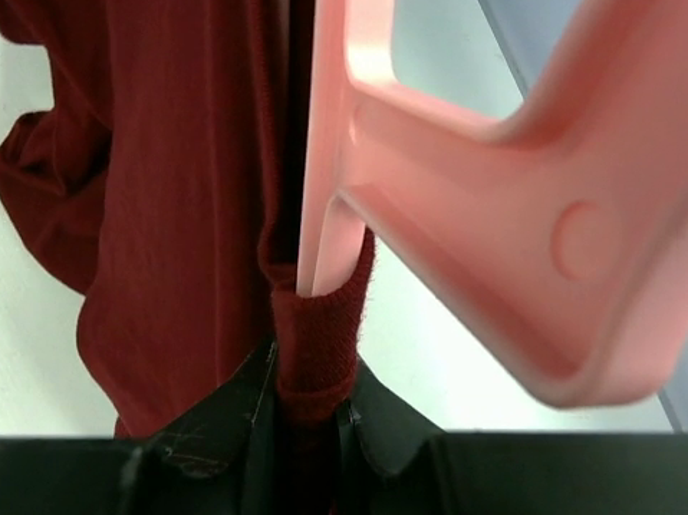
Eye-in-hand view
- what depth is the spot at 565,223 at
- 5.4 centimetres
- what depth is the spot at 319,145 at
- 8.9 centimetres
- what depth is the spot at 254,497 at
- 8.0 centimetres
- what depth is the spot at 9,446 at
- 3.2 centimetres
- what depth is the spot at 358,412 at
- 9.0 centimetres
